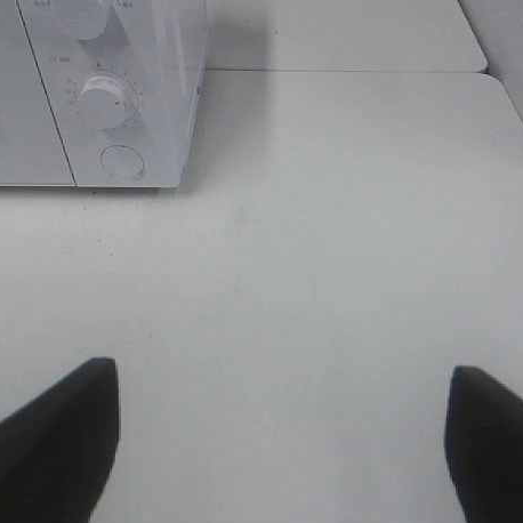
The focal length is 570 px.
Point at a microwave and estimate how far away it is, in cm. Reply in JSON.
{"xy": [49, 91], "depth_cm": 44.0}
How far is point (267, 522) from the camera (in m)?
0.332
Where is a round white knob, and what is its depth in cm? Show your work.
Location: (107, 103)
Edge pixels: (78, 102), (135, 102)
Apparent size = 135 - 78 = 57 px
Physical size ≈ 4.1 cm
Depth = focal length * physical size / apparent size = 570 * 4.1 / 57 = 41.0 cm
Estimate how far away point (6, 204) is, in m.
0.514
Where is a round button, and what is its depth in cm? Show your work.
Location: (122, 162)
Edge pixels: (102, 162), (143, 162)
Apparent size = 143 - 102 = 41 px
Physical size ≈ 3.4 cm
Depth = focal length * physical size / apparent size = 570 * 3.4 / 41 = 47.3 cm
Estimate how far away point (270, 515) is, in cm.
33.4
